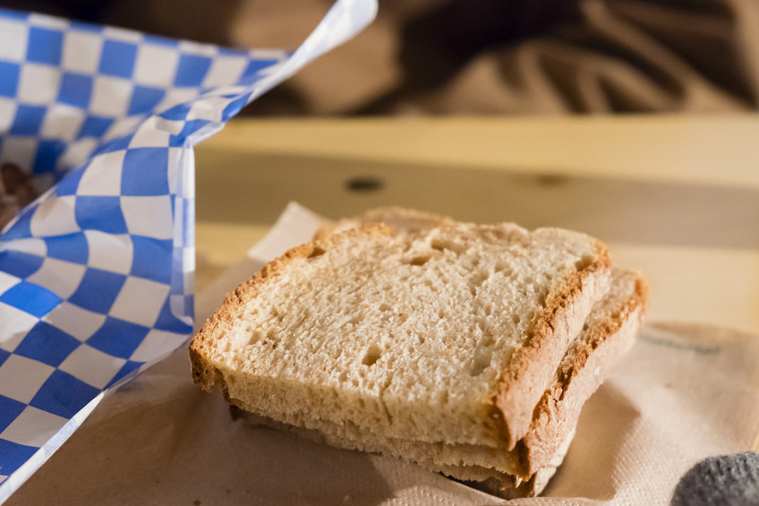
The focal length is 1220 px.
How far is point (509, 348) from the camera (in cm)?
30.5
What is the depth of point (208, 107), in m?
0.355
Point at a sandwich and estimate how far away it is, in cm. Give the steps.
Pixel: (428, 341)
Edges: (189, 348), (633, 341)
Size in pixels = √((633 − 189)² + (348 − 341)²) = 444 px
True size ≈ 11.5 cm
Distance from the camera = focal length × true size / size in pixels = 1220 × 11.5 / 444 = 31.6 cm
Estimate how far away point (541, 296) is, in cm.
32.6
